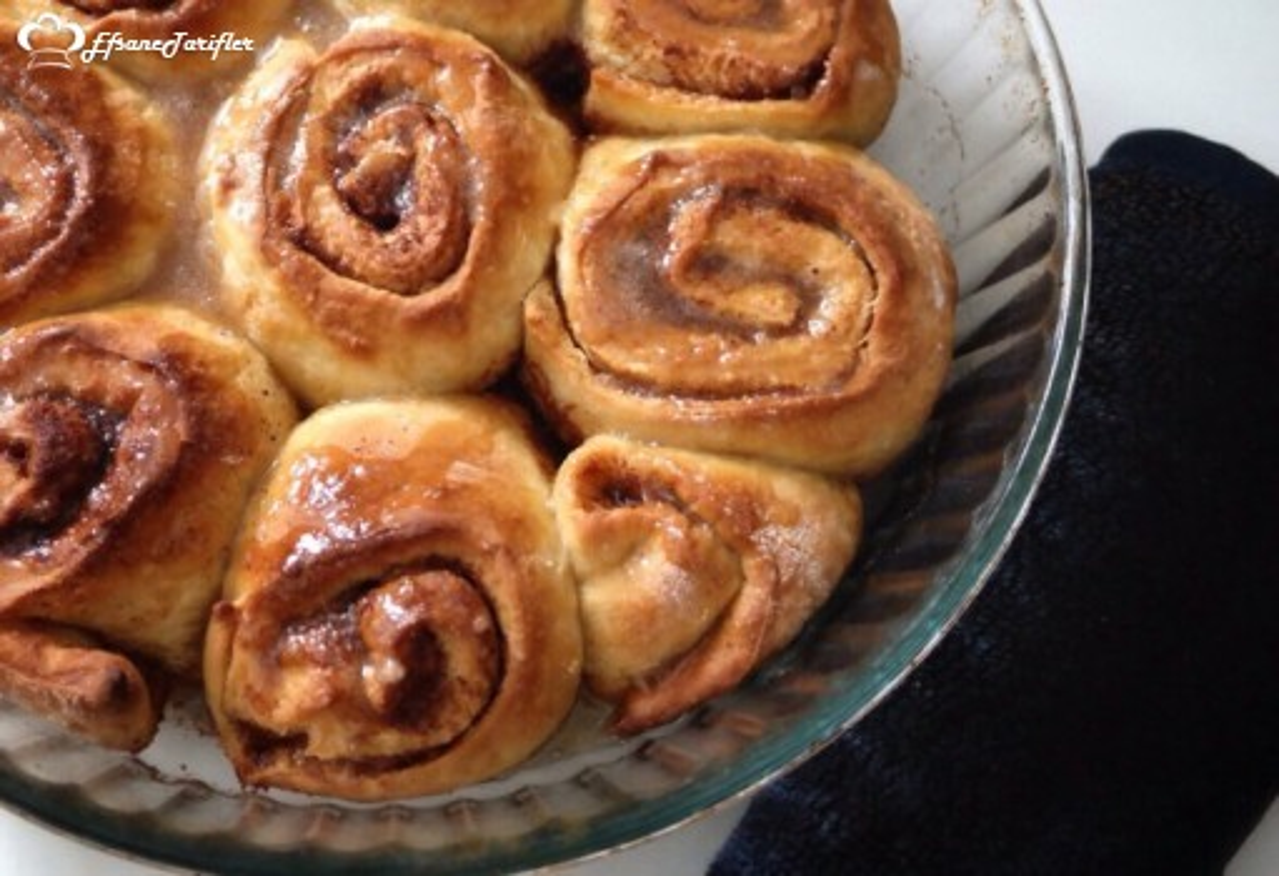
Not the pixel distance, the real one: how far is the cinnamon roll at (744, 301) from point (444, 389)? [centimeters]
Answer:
6.2
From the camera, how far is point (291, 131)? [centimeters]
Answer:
48.8
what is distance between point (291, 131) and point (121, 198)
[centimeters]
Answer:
3.6
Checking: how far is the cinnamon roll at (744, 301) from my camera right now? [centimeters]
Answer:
48.5
